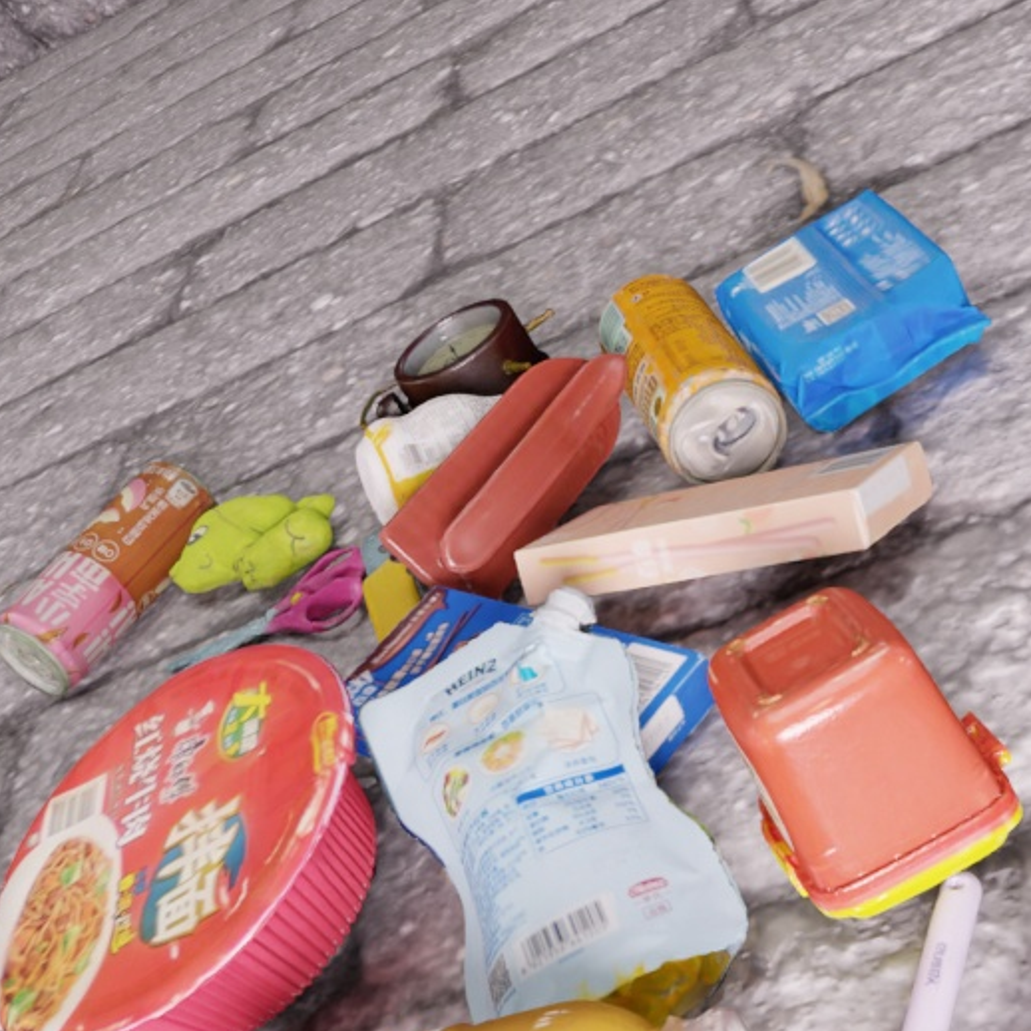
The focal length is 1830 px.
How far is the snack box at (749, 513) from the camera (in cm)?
76.9
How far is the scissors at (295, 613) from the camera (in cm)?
96.8
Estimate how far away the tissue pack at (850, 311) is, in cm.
85.5
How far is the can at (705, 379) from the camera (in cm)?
88.1
